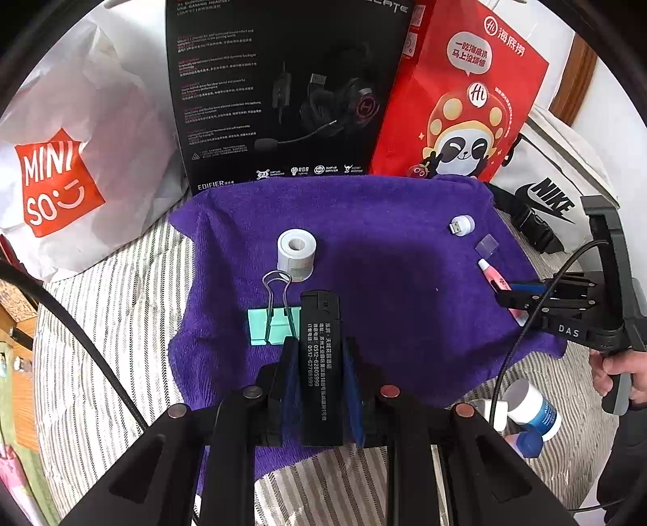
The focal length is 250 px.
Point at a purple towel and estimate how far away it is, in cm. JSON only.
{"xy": [423, 314], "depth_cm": 19.6}
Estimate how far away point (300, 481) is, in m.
0.126
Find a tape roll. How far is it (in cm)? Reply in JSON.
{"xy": [297, 245], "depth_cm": 18.6}
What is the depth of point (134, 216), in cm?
18.1
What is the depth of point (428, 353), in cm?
17.9
